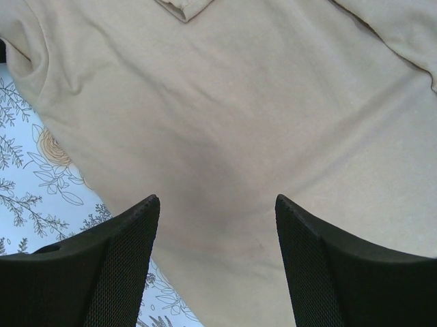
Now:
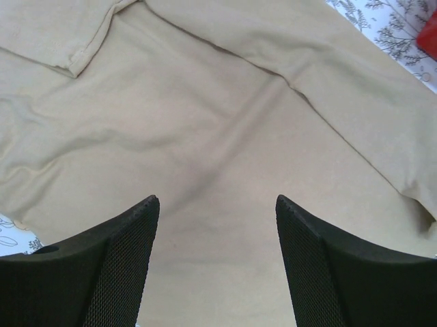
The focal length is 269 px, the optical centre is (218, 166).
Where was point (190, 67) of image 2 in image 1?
[322, 41]
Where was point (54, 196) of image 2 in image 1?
[131, 159]
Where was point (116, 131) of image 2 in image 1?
[219, 98]
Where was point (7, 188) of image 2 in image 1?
[80, 138]
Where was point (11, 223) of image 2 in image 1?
[77, 179]
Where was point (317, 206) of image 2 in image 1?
[428, 233]
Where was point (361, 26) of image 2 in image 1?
out of view
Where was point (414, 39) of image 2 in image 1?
out of view
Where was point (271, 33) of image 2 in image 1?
[428, 18]
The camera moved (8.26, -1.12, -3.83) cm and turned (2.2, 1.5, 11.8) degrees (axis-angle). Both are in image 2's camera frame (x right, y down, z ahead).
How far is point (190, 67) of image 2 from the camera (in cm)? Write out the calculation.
Match in image 1: (322, 41)
Lens distortion: small
Corrected for the turn = (322, 41) rotated by (-2.2, -1.5, -11.8) degrees = (286, 37)
Disparity in x = 286 − 190 = 96 px
Pixels from centre = 286 − 218 = 68 px
Depth = (focal length × move right − pixels from centre × move ahead) ÷ disparity = (269 × 8.26 − 68 × (-3.83)) ÷ 96 = (2221.94 − (-260.44)) ÷ 96 = 2482.38 ÷ 96 = 25.9 cm
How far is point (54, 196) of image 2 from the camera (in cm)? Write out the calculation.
Match in image 1: (131, 159)
Lens distortion: small
Corrected for the turn = (131, 159) rotated by (-2.2, -1.5, -11.8) degrees = (125, 188)
Disparity in x = 125 − 54 = 71 px
Pixels from centre = 125 − 218 = -93 px
Depth = (focal length × move right − pixels from centre × move ahead) ÷ disparity = (269 × 8.26 − (-93) × (-3.83)) ÷ 71 = (2221.94 − 356.19) ÷ 71 = 1865.75 ÷ 71 = 26.3 cm
